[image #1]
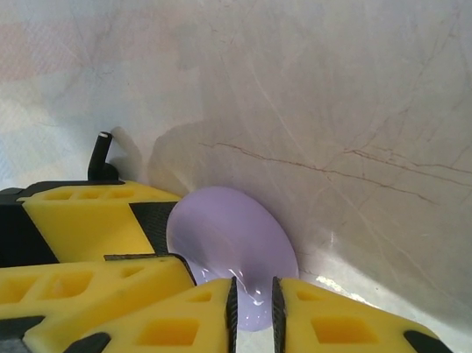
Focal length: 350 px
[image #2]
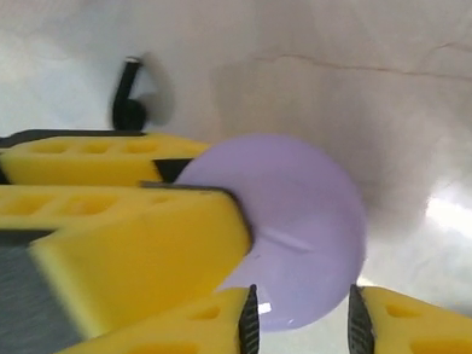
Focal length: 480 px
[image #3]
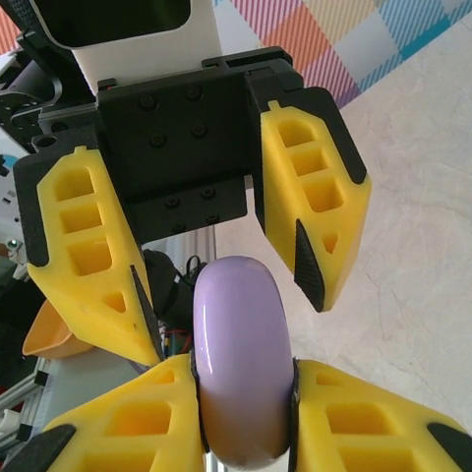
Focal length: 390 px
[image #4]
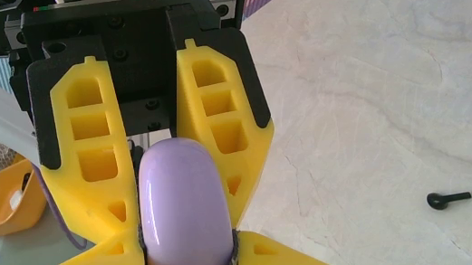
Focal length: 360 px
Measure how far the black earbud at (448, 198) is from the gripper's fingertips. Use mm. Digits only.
319
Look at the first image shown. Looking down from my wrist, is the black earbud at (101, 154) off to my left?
yes
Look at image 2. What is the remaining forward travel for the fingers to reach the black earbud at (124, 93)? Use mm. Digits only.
93
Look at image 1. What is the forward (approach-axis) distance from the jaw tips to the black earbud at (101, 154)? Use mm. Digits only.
75
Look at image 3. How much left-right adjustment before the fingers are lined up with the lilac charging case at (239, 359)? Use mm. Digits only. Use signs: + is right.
-2
